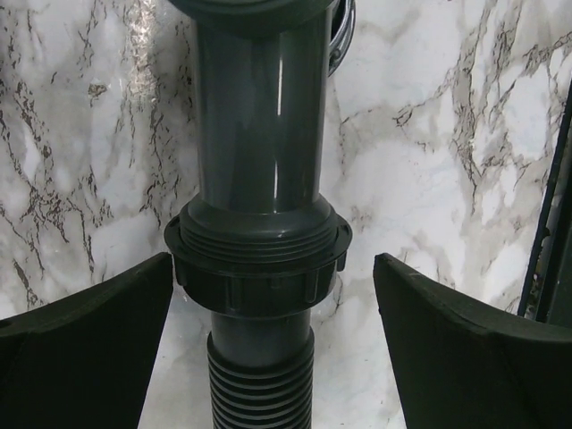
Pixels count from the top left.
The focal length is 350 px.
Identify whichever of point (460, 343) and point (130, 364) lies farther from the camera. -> point (130, 364)
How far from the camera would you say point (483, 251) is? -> 230 mm
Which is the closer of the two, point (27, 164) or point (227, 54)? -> point (227, 54)
